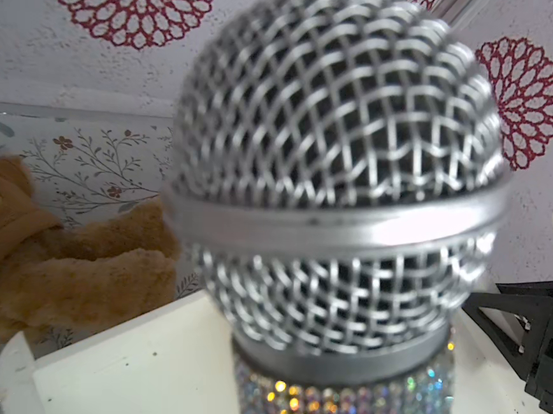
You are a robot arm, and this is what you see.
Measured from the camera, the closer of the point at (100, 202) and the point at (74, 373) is the point at (74, 373).
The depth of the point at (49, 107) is 576mm.
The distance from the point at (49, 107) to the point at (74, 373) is 399mm.
